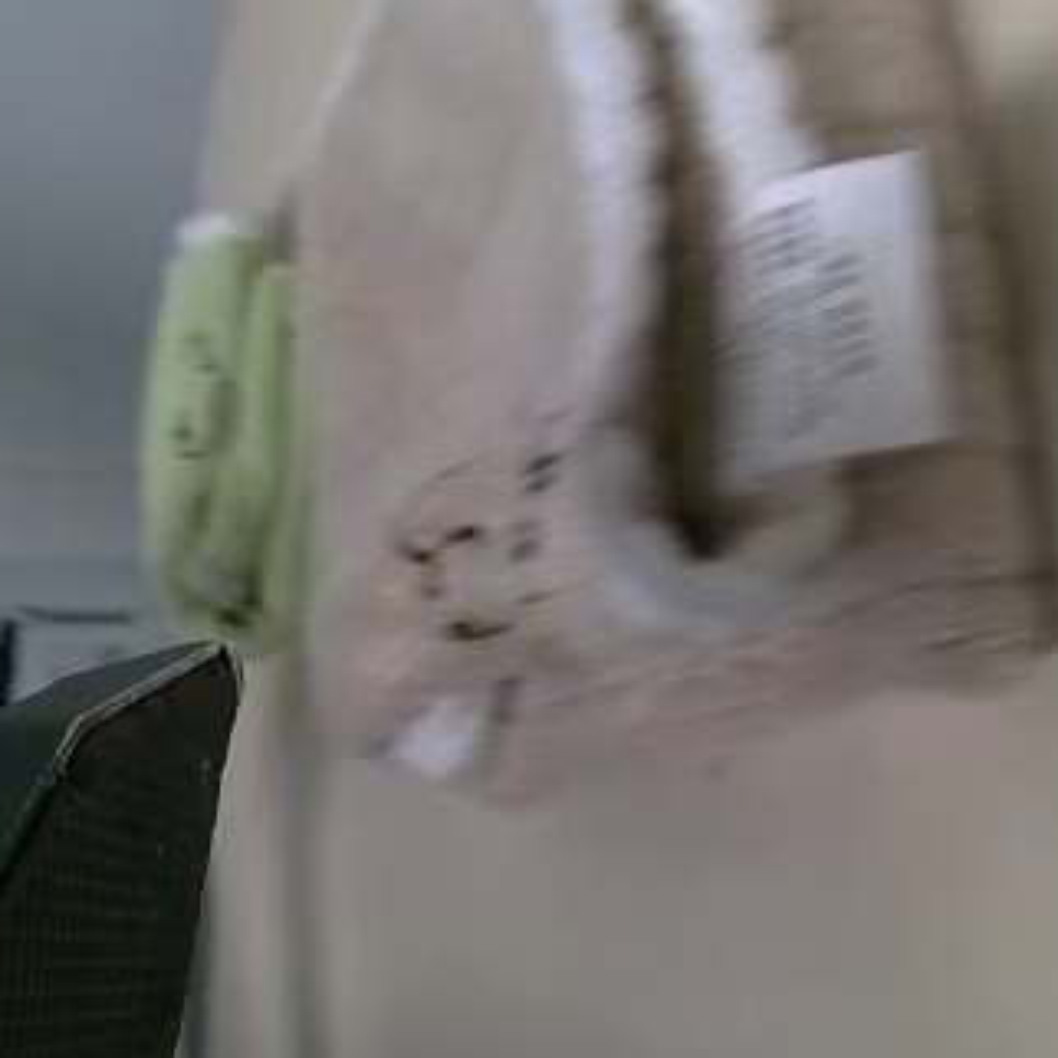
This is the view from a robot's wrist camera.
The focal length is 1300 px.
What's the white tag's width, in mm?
21 millimeters
